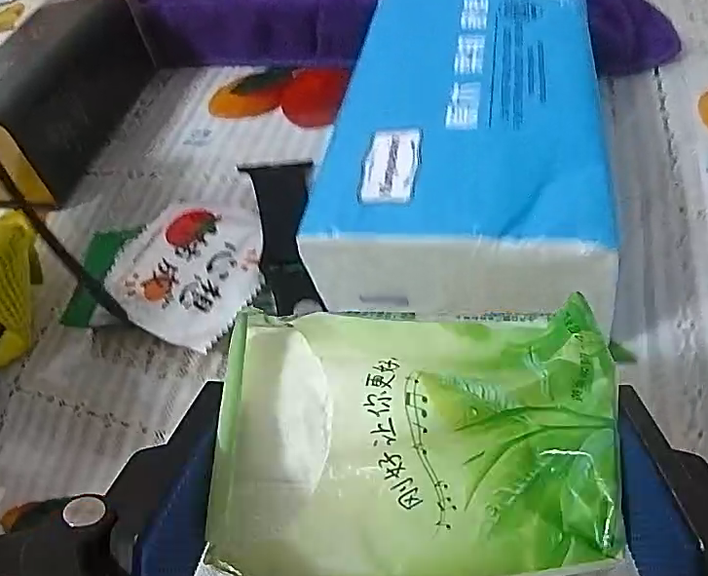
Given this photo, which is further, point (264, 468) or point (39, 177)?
point (39, 177)

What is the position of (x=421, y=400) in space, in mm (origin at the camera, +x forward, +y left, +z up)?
(99, -11, -19)

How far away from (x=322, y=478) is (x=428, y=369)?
2.6 cm

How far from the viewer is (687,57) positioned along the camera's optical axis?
25.8 cm

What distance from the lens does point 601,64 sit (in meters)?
0.254

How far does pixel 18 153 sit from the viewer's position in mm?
248

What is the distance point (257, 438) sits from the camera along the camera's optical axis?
10.1 centimetres

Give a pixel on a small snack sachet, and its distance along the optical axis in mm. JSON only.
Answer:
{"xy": [177, 277], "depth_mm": 220}

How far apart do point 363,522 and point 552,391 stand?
0.039 meters

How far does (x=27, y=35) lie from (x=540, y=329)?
0.313 metres

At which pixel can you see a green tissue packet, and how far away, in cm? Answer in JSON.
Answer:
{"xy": [417, 452], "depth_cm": 9.5}

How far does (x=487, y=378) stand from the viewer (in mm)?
101

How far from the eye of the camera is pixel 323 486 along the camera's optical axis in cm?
9.5

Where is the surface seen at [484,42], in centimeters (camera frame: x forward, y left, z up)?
(19.0, -4.4, 8.4)

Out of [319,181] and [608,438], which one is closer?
[608,438]

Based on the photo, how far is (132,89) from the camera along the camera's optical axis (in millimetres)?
317

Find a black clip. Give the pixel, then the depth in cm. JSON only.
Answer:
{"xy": [279, 238], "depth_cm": 22.9}

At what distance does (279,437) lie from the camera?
0.100 m

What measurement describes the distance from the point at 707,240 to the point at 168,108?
274 millimetres

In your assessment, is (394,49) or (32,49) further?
(32,49)
